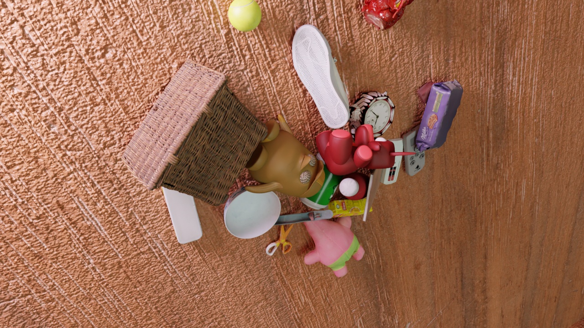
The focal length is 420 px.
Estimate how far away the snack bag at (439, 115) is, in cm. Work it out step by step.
Opposite edges: (440, 82), (437, 147)
True size ≈ 18.4 cm
Apparent size = sqrt((440 - 437)^2 + (147 - 82)^2) = 65 px
Distance = focal length * true size / apparent size = 420 * 18.4 / 65 = 118.9 cm
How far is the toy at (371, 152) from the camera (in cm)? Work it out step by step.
Opposite edges: (327, 168), (414, 152)
True size ≈ 21.0 cm
Apparent size = sqrt((414 - 327)^2 + (168 - 152)^2) = 88 px
Distance = focal length * true size / apparent size = 420 * 21.0 / 88 = 100.2 cm
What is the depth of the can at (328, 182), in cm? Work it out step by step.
Opposite edges: (320, 155), (302, 202)
True size ≈ 13.4 cm
Apparent size = sqrt((320 - 302)^2 + (202 - 155)^2) = 50 px
Distance = focal length * true size / apparent size = 420 * 13.4 / 50 = 112.6 cm
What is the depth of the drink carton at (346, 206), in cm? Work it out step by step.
Opposite edges: (328, 209), (365, 205)
True size ≈ 10.6 cm
Apparent size = sqrt((365 - 328)^2 + (209 - 205)^2) = 37 px
Distance = focal length * true size / apparent size = 420 * 10.6 / 37 = 120.3 cm
